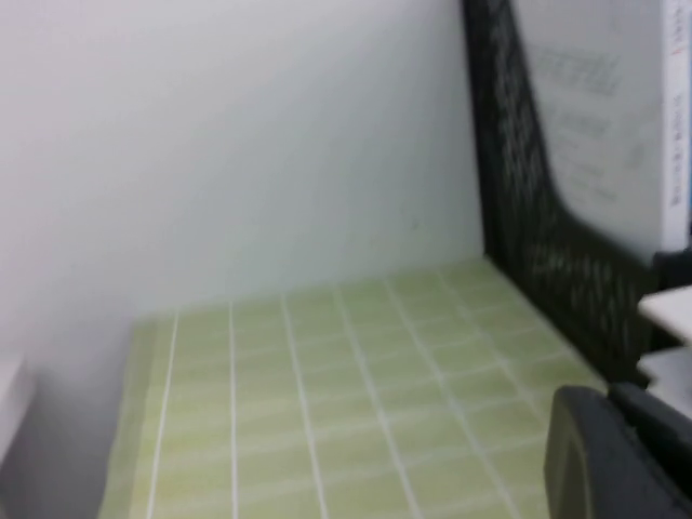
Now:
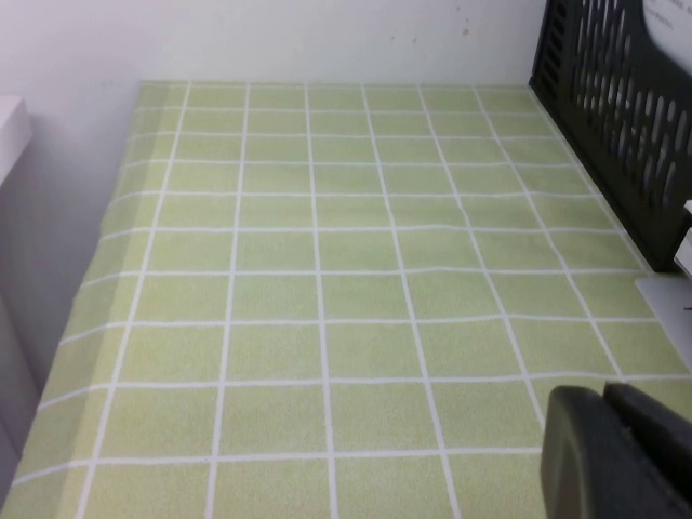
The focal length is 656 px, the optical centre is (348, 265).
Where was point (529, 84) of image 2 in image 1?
[484, 256]
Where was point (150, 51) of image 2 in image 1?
[137, 294]
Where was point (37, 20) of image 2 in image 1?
[31, 287]
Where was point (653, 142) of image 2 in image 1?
[600, 300]
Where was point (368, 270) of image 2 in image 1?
[366, 471]
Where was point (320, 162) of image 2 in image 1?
[306, 369]
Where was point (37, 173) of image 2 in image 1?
[41, 425]
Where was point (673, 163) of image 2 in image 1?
[624, 318]
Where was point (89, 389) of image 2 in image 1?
out of view
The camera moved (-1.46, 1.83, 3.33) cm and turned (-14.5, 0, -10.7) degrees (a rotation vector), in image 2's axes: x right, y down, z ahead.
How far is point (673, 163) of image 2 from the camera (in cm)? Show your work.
Same point in image 1: (624, 318)
Lens distortion: small
Without the rotation = (624, 318) rotated by (14.5, 0, 10.7) degrees = (625, 203)
Disparity in x = 625 - 673 = -48 px
Pixels from centre = 625 - 348 = 277 px
Depth = (focal length · move right - pixels from centre · move ahead) / disparity = (656 · (-1.46) - 277 · 3.33) / (-48) = (-957.76 - 922.41) / (-48) = -1880.17 / (-48) = 39.2 cm
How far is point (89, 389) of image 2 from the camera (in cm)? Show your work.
Same point in image 1: out of view, so can't triangulate
Depth by eye ≈ 30.9 cm
